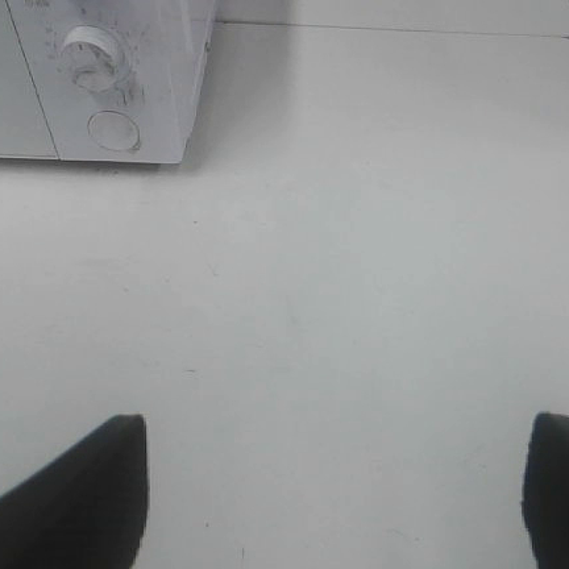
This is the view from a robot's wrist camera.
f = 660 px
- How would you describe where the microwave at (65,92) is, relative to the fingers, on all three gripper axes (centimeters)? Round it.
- Left by 18 centimetres, then up by 4 centimetres, then forward by 38 centimetres.
